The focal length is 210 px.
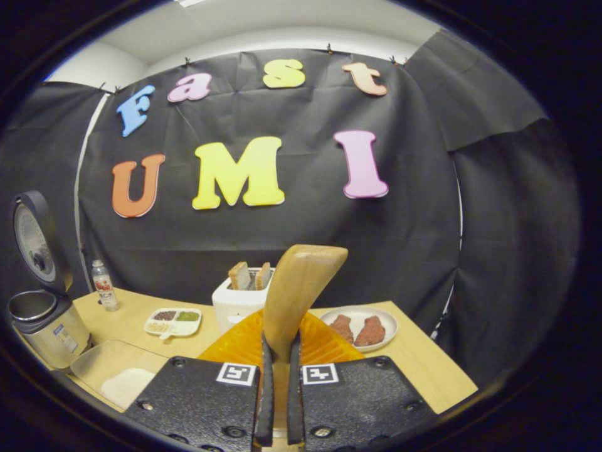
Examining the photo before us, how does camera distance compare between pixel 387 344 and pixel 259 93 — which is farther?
pixel 259 93

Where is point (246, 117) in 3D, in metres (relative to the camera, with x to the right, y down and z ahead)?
(-0.214, -0.515, 0.709)

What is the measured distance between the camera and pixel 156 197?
651 millimetres

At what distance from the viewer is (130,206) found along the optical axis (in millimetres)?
615

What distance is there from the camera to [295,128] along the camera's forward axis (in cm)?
71.0

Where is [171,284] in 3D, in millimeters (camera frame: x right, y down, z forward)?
(-516, 270, 661)

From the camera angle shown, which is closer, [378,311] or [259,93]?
[378,311]

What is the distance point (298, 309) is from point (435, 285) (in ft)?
2.826

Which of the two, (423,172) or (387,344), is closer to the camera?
(387,344)

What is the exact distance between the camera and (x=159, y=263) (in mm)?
652

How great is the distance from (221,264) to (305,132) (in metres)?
0.648

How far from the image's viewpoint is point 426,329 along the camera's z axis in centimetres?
70.5

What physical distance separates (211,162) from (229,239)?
35.0 centimetres

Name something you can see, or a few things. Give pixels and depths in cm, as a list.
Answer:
- wooden spoon (296, 295): 9.0 cm

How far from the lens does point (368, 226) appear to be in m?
0.684

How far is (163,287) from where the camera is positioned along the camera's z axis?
65.5cm

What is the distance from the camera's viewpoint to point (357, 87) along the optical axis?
27.76 inches

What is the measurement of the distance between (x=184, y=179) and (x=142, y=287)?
0.558 metres
